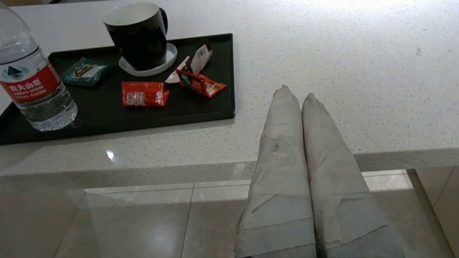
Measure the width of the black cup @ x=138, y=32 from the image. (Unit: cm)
approx. 8.6cm
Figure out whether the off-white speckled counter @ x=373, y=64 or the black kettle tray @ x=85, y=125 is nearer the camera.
the black kettle tray
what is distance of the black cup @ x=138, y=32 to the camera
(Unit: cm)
approx. 48.9cm
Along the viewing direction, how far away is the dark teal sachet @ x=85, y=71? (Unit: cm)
approx. 52.2cm
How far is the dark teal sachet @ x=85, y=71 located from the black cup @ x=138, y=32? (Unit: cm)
approx. 12.3cm
